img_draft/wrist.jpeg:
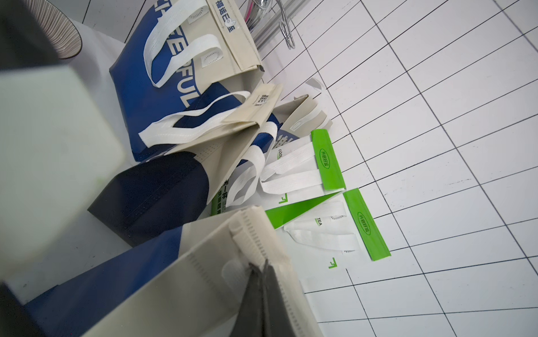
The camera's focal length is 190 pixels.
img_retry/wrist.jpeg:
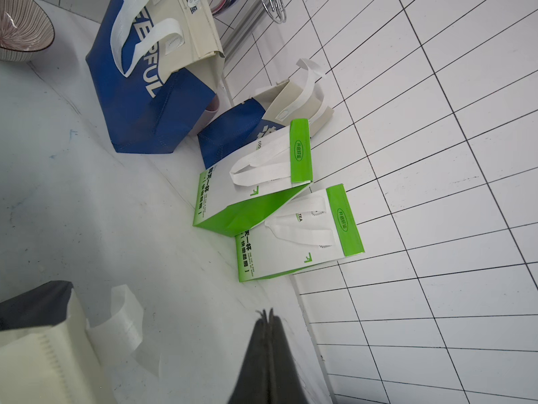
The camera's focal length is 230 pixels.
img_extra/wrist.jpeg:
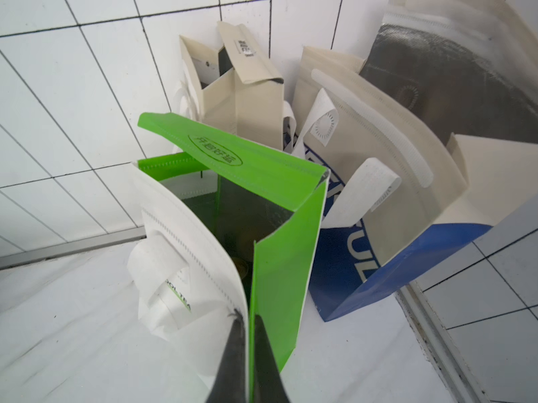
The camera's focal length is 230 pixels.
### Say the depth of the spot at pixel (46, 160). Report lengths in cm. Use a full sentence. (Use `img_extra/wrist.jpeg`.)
The spot at pixel (46, 160) appears at a camera distance of 27.8 centimetres.

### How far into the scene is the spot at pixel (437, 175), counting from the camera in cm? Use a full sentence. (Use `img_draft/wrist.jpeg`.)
Seen from the camera, the spot at pixel (437, 175) lies at a depth of 42.7 centimetres.

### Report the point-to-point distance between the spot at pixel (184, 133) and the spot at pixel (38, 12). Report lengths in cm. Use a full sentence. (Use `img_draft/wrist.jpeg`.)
The spot at pixel (184, 133) and the spot at pixel (38, 12) are 32.2 centimetres apart.

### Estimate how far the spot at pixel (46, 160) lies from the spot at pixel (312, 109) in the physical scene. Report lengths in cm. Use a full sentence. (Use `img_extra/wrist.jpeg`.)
Measured in 3D, the distance from the spot at pixel (312, 109) to the spot at pixel (46, 160) is 34.9 centimetres.

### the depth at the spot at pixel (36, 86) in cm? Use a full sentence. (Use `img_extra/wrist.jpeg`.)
The distance between the lens and the spot at pixel (36, 86) is 22.0 centimetres.

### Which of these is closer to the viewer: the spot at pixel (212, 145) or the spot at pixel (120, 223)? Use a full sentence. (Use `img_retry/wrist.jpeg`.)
Between the spot at pixel (120, 223) and the spot at pixel (212, 145), the nearer to the camera turns out to be the spot at pixel (120, 223).

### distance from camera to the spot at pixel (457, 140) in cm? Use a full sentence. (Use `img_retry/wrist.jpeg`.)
The camera is separated from the spot at pixel (457, 140) by 41.6 centimetres.

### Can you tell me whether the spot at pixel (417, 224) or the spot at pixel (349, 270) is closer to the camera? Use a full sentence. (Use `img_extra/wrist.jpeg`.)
When the spot at pixel (417, 224) and the spot at pixel (349, 270) are compared by distance to the camera, the closer is the spot at pixel (417, 224).

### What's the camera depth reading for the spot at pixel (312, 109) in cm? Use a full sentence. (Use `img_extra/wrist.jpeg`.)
The spot at pixel (312, 109) appears at a camera distance of 23.0 centimetres.

